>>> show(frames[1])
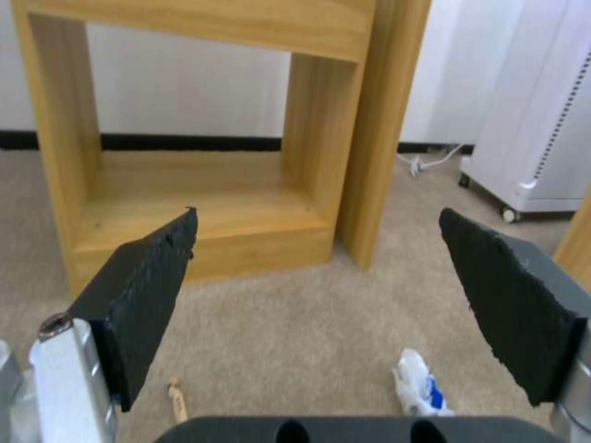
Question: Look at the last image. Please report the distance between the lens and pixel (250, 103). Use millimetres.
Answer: 1217 mm

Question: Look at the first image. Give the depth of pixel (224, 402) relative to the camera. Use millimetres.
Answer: 520 mm

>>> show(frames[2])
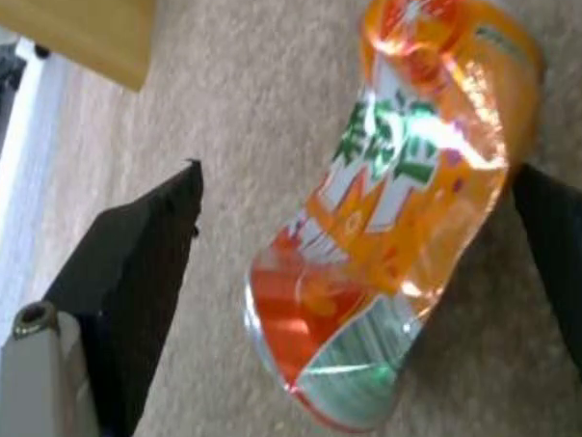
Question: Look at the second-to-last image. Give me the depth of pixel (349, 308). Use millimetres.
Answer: 725 mm

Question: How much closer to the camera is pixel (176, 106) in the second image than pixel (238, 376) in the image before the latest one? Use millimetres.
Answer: 137 mm

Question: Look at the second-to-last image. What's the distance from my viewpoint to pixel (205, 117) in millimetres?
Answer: 1176 mm

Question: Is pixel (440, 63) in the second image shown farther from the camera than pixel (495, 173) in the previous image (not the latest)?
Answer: No

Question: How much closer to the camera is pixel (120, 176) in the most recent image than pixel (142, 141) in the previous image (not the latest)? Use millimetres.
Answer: 590 mm

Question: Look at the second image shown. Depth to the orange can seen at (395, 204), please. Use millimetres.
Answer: 134 mm

